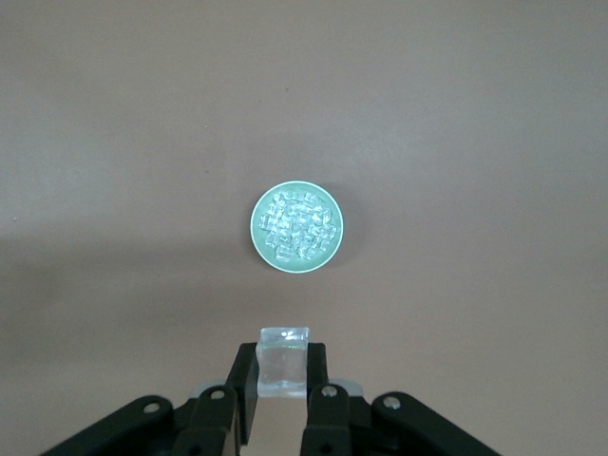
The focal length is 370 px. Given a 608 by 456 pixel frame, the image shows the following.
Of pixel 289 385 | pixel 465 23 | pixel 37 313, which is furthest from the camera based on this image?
pixel 37 313

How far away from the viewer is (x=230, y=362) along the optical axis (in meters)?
0.61

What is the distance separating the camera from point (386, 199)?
57.9cm

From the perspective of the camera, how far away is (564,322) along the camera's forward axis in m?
0.60

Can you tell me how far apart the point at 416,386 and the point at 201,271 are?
40.6 centimetres

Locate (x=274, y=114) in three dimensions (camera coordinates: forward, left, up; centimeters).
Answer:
(56.6, 4.9, 17.7)

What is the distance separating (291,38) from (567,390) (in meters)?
0.73

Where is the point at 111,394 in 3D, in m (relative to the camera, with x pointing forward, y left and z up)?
(0.623, 0.333, -0.283)

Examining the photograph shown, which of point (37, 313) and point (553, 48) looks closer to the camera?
point (553, 48)

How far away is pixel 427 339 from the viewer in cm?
60.5

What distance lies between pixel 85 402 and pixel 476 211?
0.73 metres

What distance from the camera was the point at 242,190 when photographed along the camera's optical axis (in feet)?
1.90

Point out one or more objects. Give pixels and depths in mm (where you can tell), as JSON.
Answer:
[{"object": "bowl", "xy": [258, 249], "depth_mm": 547}, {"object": "clear ice cube", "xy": [286, 359]}]

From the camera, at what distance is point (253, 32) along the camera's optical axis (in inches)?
21.73

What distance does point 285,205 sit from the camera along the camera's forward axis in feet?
1.84

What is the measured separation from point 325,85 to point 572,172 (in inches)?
16.11

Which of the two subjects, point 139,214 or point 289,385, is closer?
point 289,385

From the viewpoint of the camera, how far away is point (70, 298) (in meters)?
0.60
